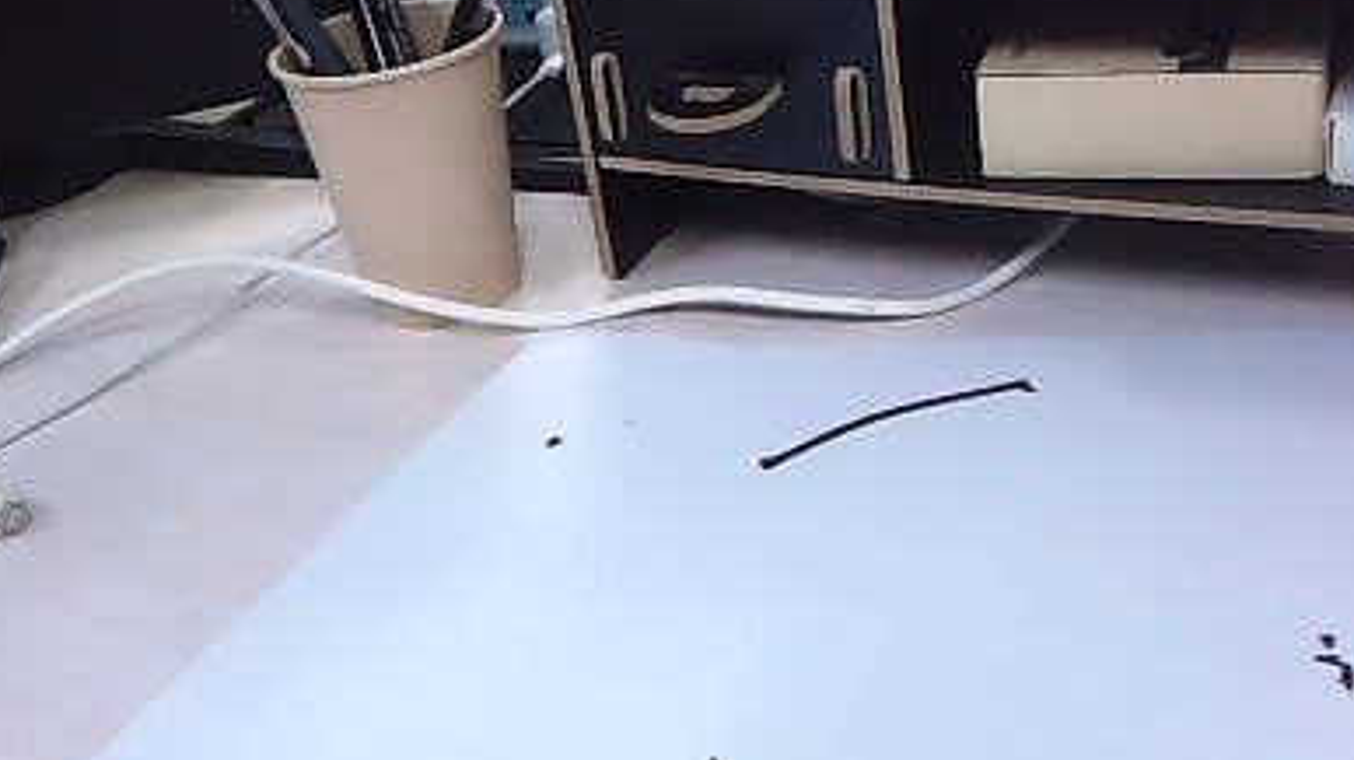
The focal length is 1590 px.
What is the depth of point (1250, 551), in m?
0.363
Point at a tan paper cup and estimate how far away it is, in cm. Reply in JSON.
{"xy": [411, 141], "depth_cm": 49.4}
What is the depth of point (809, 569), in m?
0.384
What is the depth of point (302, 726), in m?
0.363
